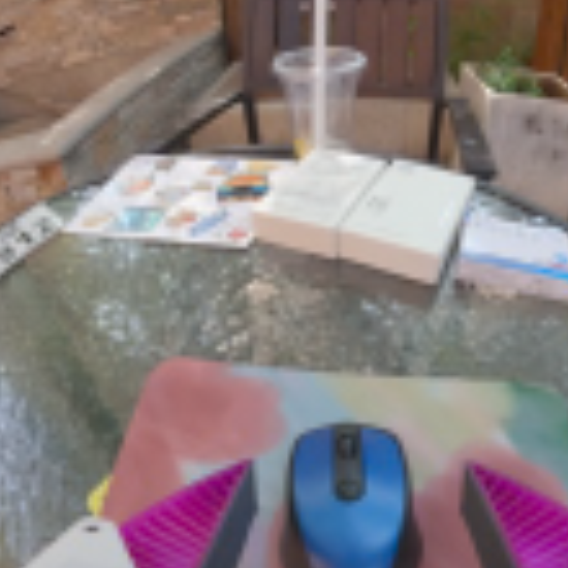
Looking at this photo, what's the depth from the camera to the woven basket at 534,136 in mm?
1315 millimeters

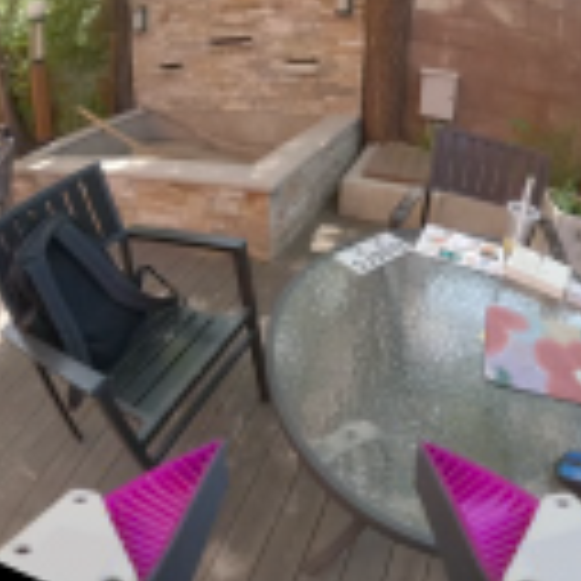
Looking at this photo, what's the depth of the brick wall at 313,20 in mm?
2912 millimeters

